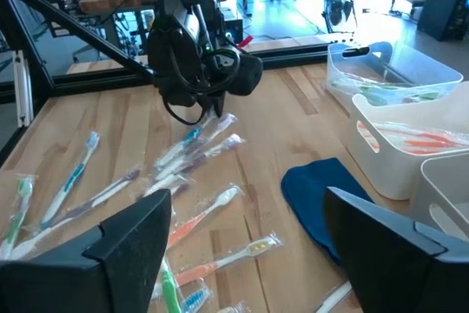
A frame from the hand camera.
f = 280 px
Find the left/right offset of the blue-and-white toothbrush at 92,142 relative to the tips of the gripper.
Left: 23.6 centimetres
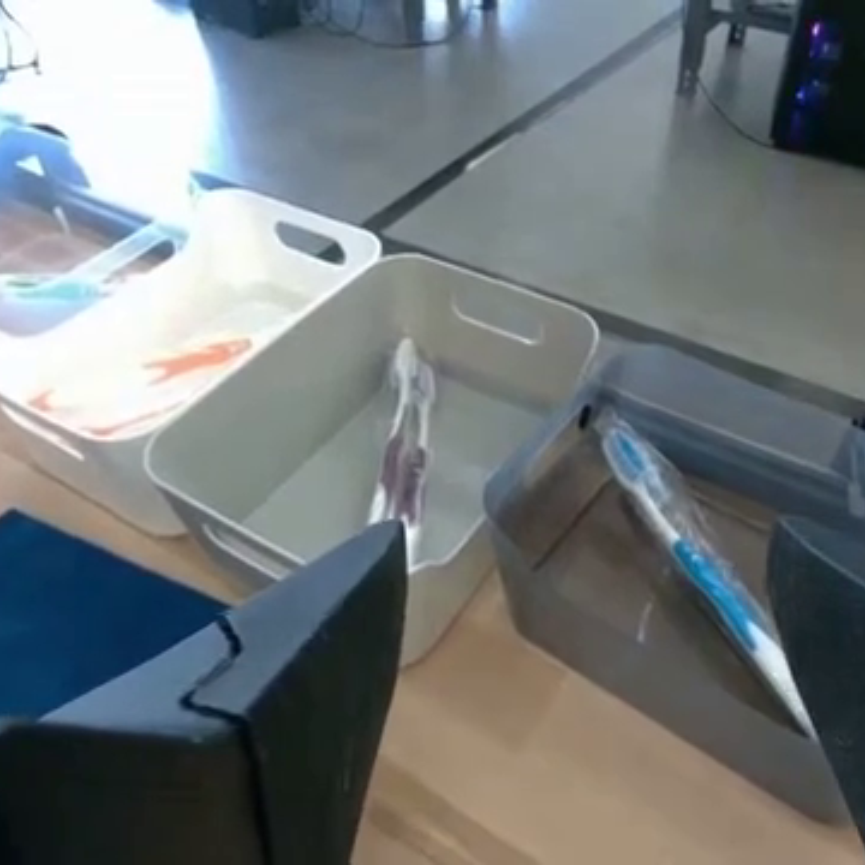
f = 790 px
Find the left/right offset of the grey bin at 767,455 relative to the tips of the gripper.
Right: 10.5 centimetres
